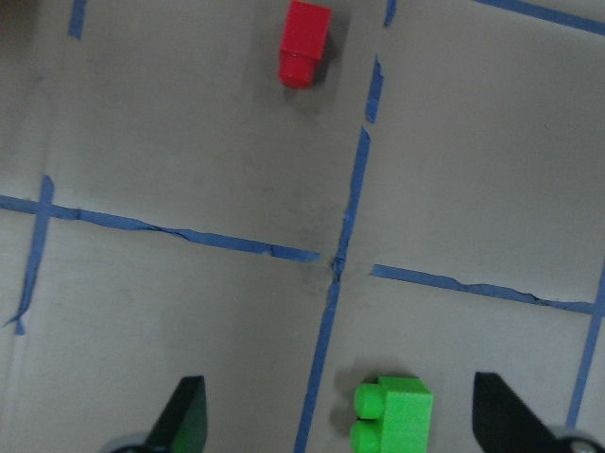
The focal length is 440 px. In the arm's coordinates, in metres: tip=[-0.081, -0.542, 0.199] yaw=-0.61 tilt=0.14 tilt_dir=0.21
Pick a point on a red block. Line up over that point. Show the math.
Red block: pixel (307, 21)
Going straight down, the gripper lands at: (296, 293)
Error right in the image ≈ 0.008 m
Error up in the image ≈ 0.205 m
Image right, in the arm's axes = (cos(yaw), sin(yaw)) = (cos(-0.61), sin(-0.61)) = (0.820, -0.573)
Image up, in the arm's axes = (-sin(yaw), cos(yaw)) = (0.573, 0.820)
Move = error right · image right + error up · image up = 0.008 · (0.820, -0.573) + 0.205 · (0.573, 0.820) = (0.124, 0.164) m
New position = tip + move = (-0.081, -0.542) + (0.124, 0.164) = (0.043, -0.378) m
Length of the move = √(0.124² + 0.164²) = 0.206 m
Already lined up (within 0.02 m)? 0.206 ≥ 0.02, so no
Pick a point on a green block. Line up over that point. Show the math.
Green block: pixel (393, 406)
Going straight down, the gripper lands at: (296, 293)
Error right in the image ≈ 0.073 m
Error up in the image ≈ -0.087 m
Image right, in the arm's axes = (cos(yaw), sin(yaw)) = (cos(-0.61), sin(-0.61)) = (0.820, -0.573)
Image up, in the arm's axes = (-sin(yaw), cos(yaw)) = (0.573, 0.820)
Move = error right · image right + error up · image up = 0.073 · (0.820, -0.573) + (-0.087) · (0.573, 0.820) = (0.010, -0.113) m
New position = tip + move = (-0.081, -0.542) + (0.010, -0.113) = (-0.071, -0.655) m
Length of the move = √(0.010² + (-0.113)²) = 0.113 m
Already lined up (within 0.02 m)? 0.113 ≥ 0.02, so no
